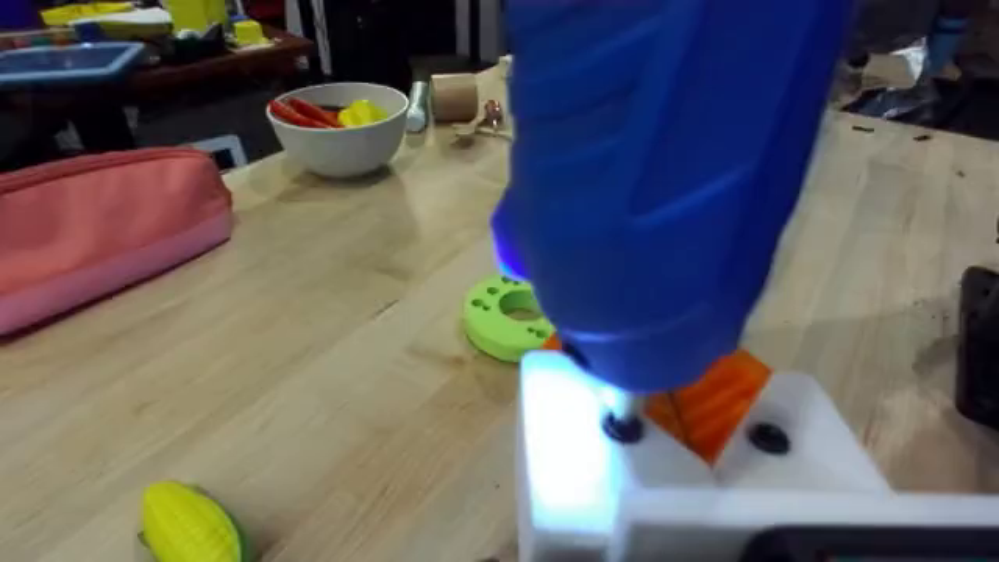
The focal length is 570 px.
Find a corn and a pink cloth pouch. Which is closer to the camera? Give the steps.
Corn: pixel (191, 523), depth: about 27.5 cm
Pink cloth pouch: pixel (94, 234), depth: about 45.2 cm
Comparison: 27.5 < 45.2
Answer: corn
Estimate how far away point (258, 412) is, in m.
0.369
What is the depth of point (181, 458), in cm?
34.1
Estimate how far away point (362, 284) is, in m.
0.483
